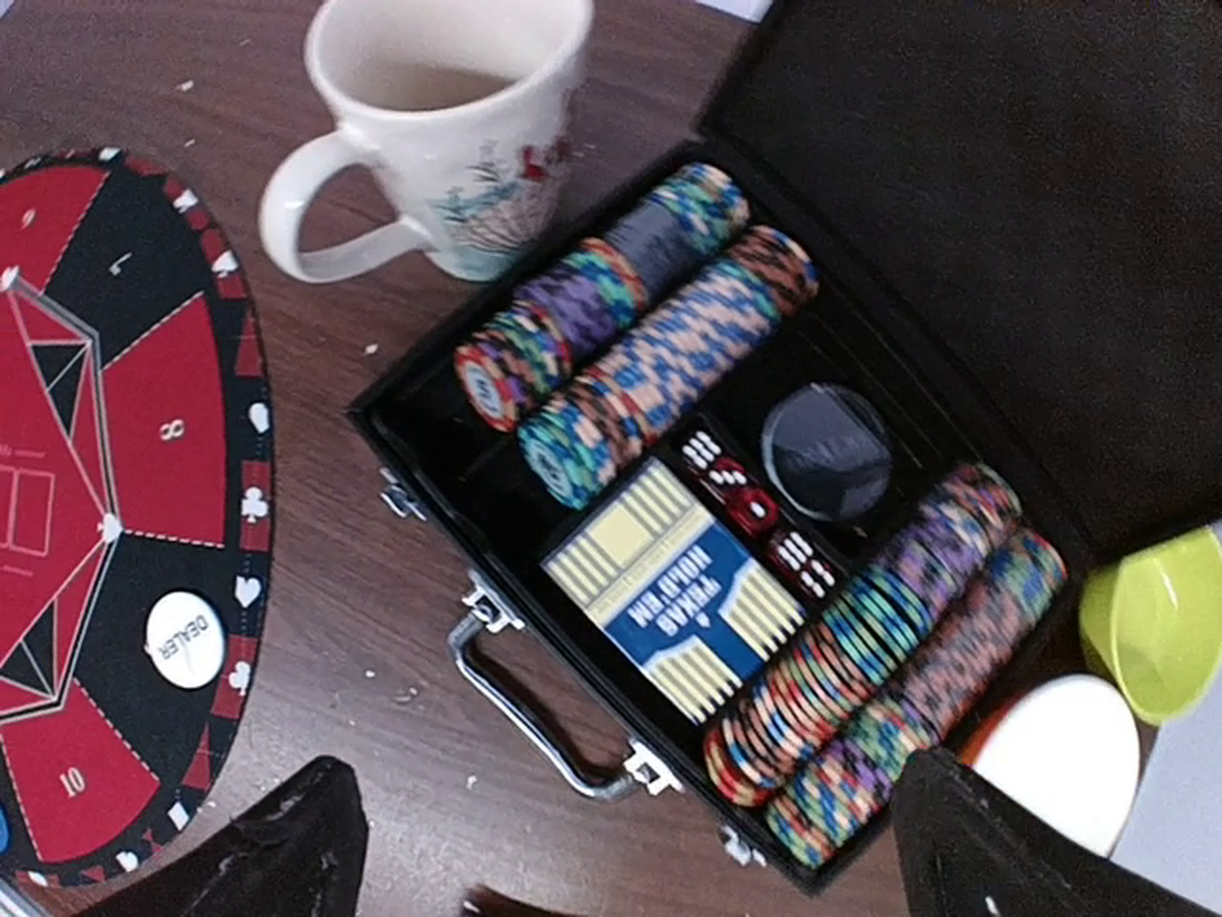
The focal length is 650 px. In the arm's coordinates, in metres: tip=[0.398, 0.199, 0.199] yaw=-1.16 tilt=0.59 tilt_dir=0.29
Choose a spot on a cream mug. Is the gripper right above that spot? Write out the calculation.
Cream mug: pixel (447, 94)
Where the gripper would land: (598, 667)
Gap right in the picture ≈ -0.062 m
Gap up in the picture ≈ 0.226 m
Picture right, in the arm's axes = (cos(yaw), sin(yaw)) = (cos(-1.16), sin(-1.16)) = (0.399, -0.917)
Picture up, in the arm's axes = (-sin(yaw), cos(yaw)) = (0.917, 0.399)
Move = gap right · picture right + gap up · picture up = -0.062 · (0.399, -0.917) + 0.226 · (0.917, 0.399) = (0.183, 0.147) m
Goal = tip + move = (0.398, 0.199) + (0.183, 0.147) = (0.581, 0.346) m
Distance to move = √(0.183² + 0.147²) = 0.235 m
Lined up (within 0.02 m)? 0.235 ≥ 0.02, so no
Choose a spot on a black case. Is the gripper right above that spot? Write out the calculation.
Black case: pixel (995, 172)
Where the gripper would land: (598, 667)
Gap right in the picture ≈ 0.152 m
Gap up in the picture ≈ 0.178 m
Picture right, in the arm's axes = (cos(yaw), sin(yaw)) = (cos(-1.16), sin(-1.16)) = (0.399, -0.917)
Picture up, in the arm's axes = (-sin(yaw), cos(yaw)) = (0.917, 0.399)
Move = gap right · picture right + gap up · picture up = 0.152 · (0.399, -0.917) + 0.178 · (0.917, 0.399) = (0.224, -0.068) m
Goal = tip + move = (0.398, 0.199) + (0.224, -0.068) = (0.622, 0.131) m
Distance to move = √(0.224² + (-0.068)²) = 0.234 m
Lined up (within 0.02 m)? 0.234 ≥ 0.02, so no
